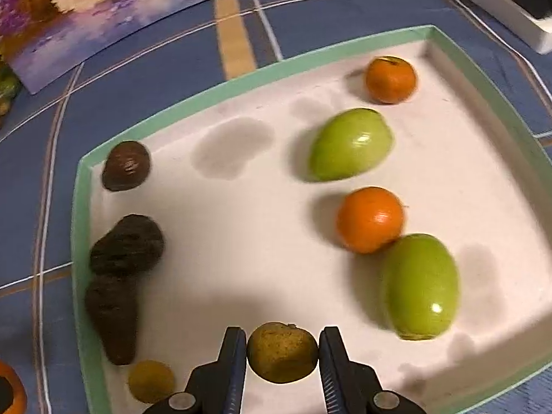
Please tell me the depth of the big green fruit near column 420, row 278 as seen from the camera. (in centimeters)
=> Approx. 13.7 centimeters.
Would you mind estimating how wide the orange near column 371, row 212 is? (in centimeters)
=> Approx. 3.4 centimeters.
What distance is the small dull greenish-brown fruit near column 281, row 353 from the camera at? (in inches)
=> Approx. 4.5 inches.
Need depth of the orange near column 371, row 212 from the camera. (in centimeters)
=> Approx. 15.6 centimeters.
